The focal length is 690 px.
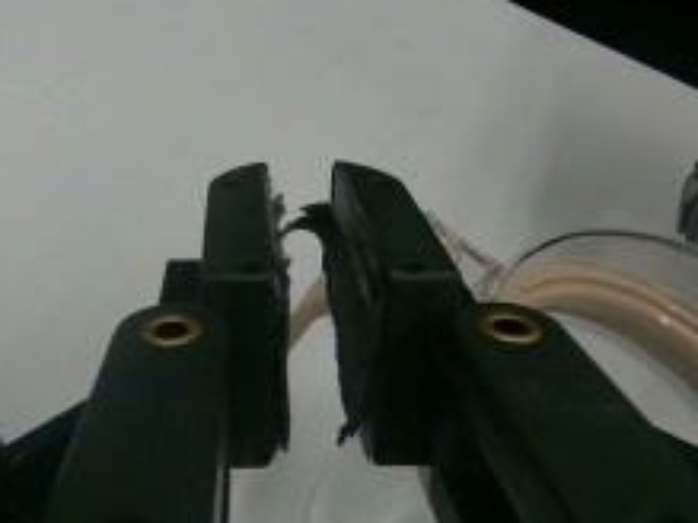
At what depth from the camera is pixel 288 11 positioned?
1.204 feet

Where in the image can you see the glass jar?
(690, 361)

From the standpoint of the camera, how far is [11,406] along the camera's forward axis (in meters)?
0.187

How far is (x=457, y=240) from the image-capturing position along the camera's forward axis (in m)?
0.299

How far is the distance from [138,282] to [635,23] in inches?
17.77

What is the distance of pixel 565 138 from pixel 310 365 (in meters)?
0.214

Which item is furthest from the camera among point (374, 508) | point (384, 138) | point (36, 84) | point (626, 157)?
point (626, 157)

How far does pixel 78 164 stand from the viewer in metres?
0.249

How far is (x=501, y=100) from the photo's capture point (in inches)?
14.93

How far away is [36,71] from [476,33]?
258 mm

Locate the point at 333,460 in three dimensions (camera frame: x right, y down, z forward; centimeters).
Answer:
(-0.6, 6.1, 21.6)

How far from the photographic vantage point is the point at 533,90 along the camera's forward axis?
0.396 meters

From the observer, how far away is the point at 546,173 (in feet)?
1.150

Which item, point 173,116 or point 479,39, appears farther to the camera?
point 479,39

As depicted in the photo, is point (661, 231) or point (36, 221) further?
point (661, 231)

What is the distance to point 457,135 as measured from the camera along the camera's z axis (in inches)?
13.63

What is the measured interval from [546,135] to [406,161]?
0.309 feet

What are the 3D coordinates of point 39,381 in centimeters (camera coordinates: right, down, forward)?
(-9.1, 3.5, 19.5)
